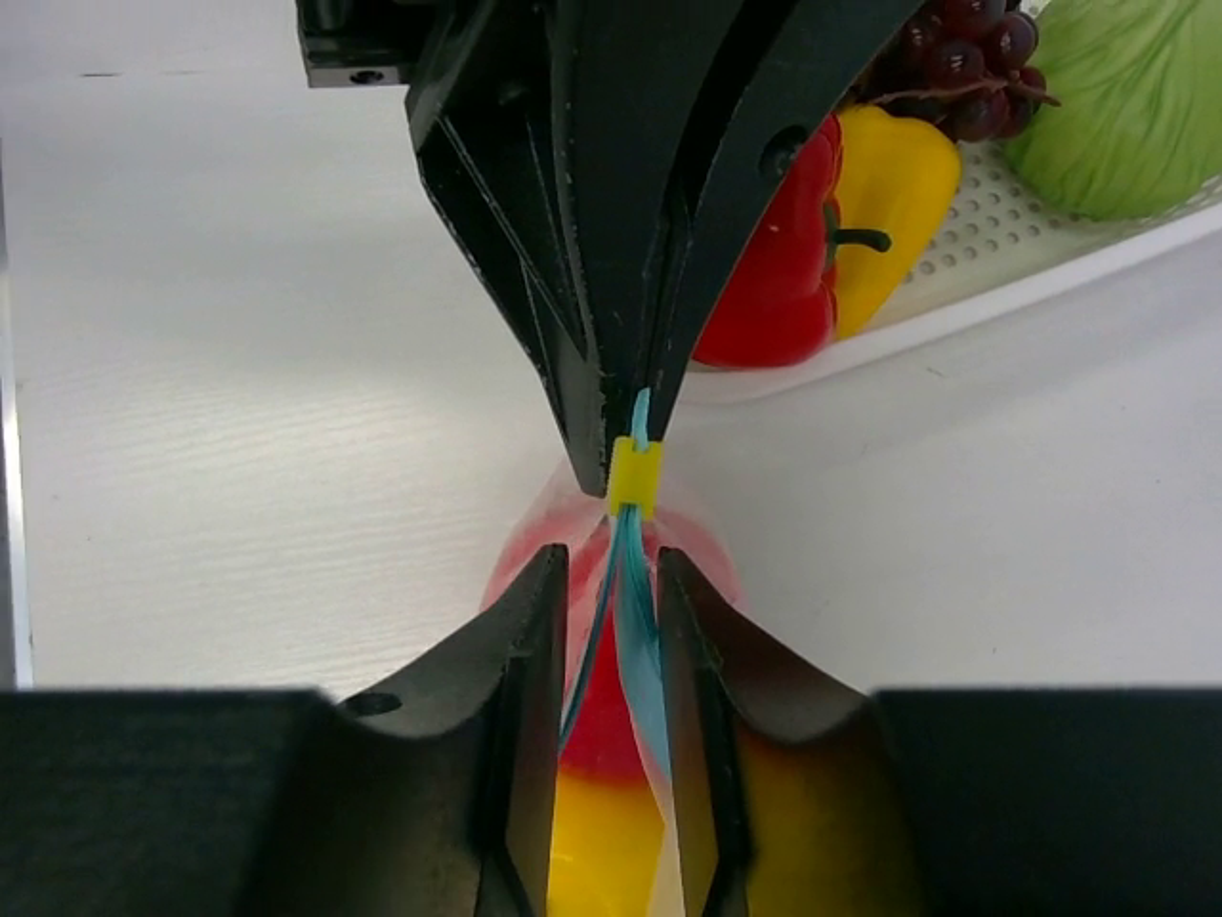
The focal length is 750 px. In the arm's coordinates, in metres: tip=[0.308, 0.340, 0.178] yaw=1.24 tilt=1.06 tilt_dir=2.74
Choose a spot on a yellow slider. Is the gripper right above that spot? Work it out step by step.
Yellow slider: at (631, 470)
Going straight down, the gripper lands at: (609, 564)
Gap right in the image ≈ 0.003 m
Gap up in the image ≈ 0.017 m
Image right, in the arm's axes = (cos(yaw), sin(yaw)) = (cos(1.24), sin(1.24)) = (0.325, 0.946)
Image up, in the arm's axes = (-sin(yaw), cos(yaw)) = (-0.946, 0.325)
Move = gap right × image right + gap up × image up = 0.003 × (0.325, 0.946) + 0.017 × (-0.946, 0.325) = (-0.015, 0.008) m
Goal = tip + move = (0.308, 0.340) + (-0.015, 0.008) = (0.293, 0.348) m
Distance to move = √((-0.015)² + 0.008²) = 0.017 m
Lined up (within 0.02 m)? 0.017 < 0.02, so yes
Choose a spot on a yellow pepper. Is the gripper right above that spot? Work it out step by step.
Yellow pepper: at (896, 182)
Going straight down, the gripper lands at: (609, 564)
Gap right in the image ≈ 0.114 m
Gap up in the image ≈ 0.143 m
Image right, in the arm's axes = (cos(yaw), sin(yaw)) = (cos(1.24), sin(1.24)) = (0.325, 0.946)
Image up, in the arm's axes = (-sin(yaw), cos(yaw)) = (-0.946, 0.325)
Move = gap right × image right + gap up × image up = 0.114 × (0.325, 0.946) + 0.143 × (-0.946, 0.325) = (-0.098, 0.154) m
Goal = tip + move = (0.308, 0.340) + (-0.098, 0.154) = (0.210, 0.494) m
Distance to move = √((-0.098)² + 0.154²) = 0.183 m
Lined up (within 0.02 m)? 0.183 ≥ 0.02, so no
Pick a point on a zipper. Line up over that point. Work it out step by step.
Zipper: at (638, 640)
Going straight down, the gripper lands at: (609, 564)
Gap right in the image ≈ 0.005 m
Gap up in the image ≈ -0.015 m
Image right, in the arm's axes = (cos(yaw), sin(yaw)) = (cos(1.24), sin(1.24)) = (0.325, 0.946)
Image up, in the arm's axes = (-sin(yaw), cos(yaw)) = (-0.946, 0.325)
Move = gap right × image right + gap up × image up = 0.005 × (0.325, 0.946) + (-0.015) × (-0.946, 0.325) = (0.016, 0.000) m
Goal = tip + move = (0.308, 0.340) + (0.016, 0.000) = (0.324, 0.340) m
Distance to move = √(0.016² + 0.000²) = 0.016 m
Lined up before moving (within 0.02 m)? 0.016 < 0.02, so yes
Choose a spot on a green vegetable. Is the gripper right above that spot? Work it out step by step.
Green vegetable: at (1127, 94)
Going straight down, the gripper lands at: (609, 564)
Gap right in the image ≈ 0.210 m
Gap up in the image ≈ 0.184 m
Image right, in the arm's axes = (cos(yaw), sin(yaw)) = (cos(1.24), sin(1.24)) = (0.325, 0.946)
Image up, in the arm's axes = (-sin(yaw), cos(yaw)) = (-0.946, 0.325)
Move = gap right × image right + gap up × image up = 0.210 × (0.325, 0.946) + 0.184 × (-0.946, 0.325) = (-0.106, 0.258) m
Goal = tip + move = (0.308, 0.340) + (-0.106, 0.258) = (0.202, 0.598) m
Distance to move = √((-0.106)² + 0.258²) = 0.279 m
Lined up (within 0.02 m)? 0.279 ≥ 0.02, so no
